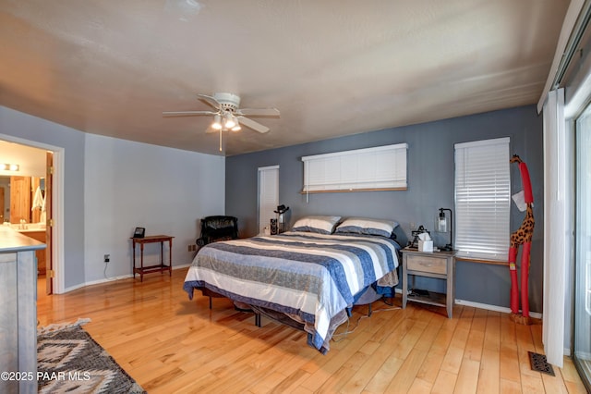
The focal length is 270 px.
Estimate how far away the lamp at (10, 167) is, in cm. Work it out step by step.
Edges: (0, 166), (19, 168)
Physical span ≈ 38.4 cm
Span in the image = √((19 − 0)² + (168 − 166)²) = 19 px
Depth = focal length × physical span ÷ span in the image = 270 × 38.4 ÷ 19 = 545.7 cm
